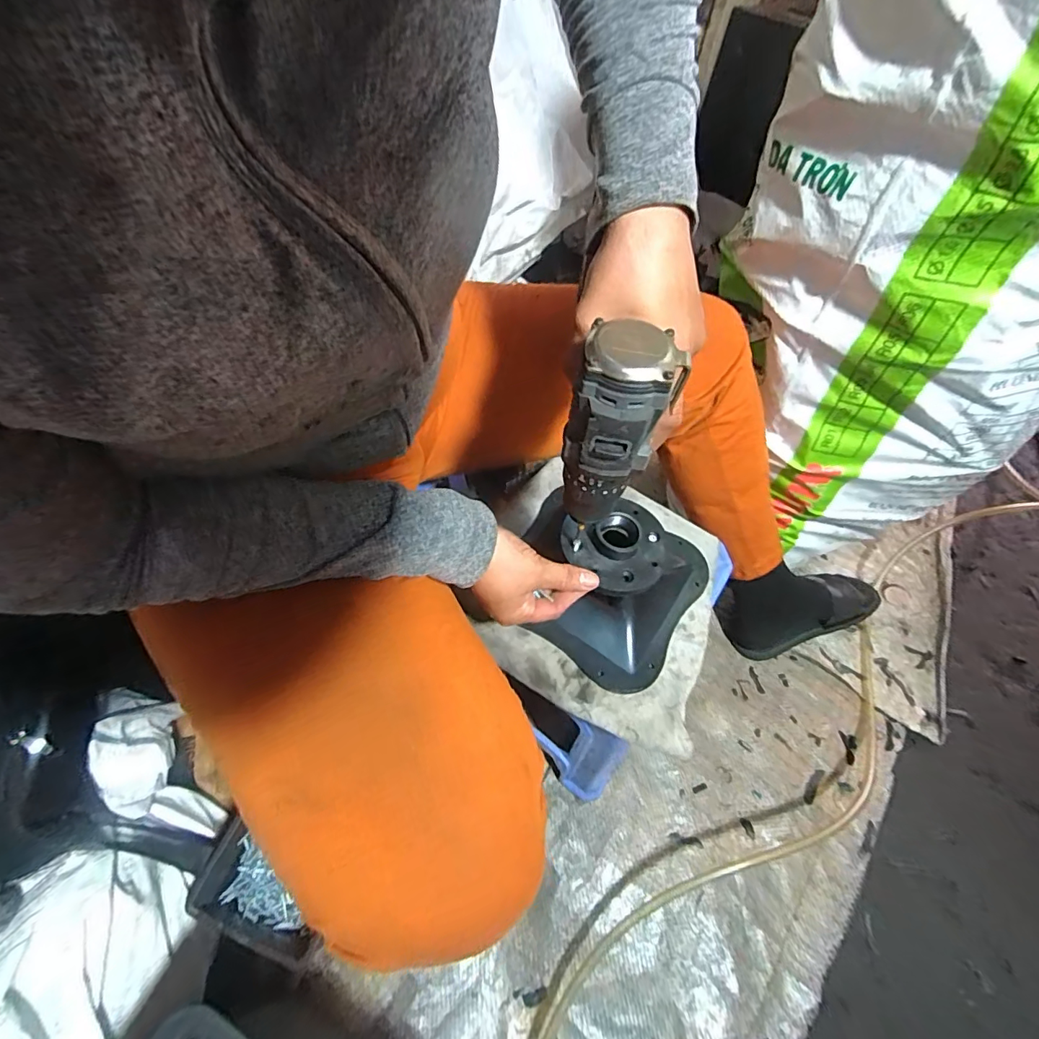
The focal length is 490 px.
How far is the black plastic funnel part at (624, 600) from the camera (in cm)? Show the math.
Edge pixels: (522, 536), (680, 621)
Real size ≈ 16.7 cm
Size in pixels = √((680 - 522)² + (621 - 536)²) = 179 px
Distance = focal length × real size / size in pixels = 490 × 16.7 / 179 = 45.7 cm
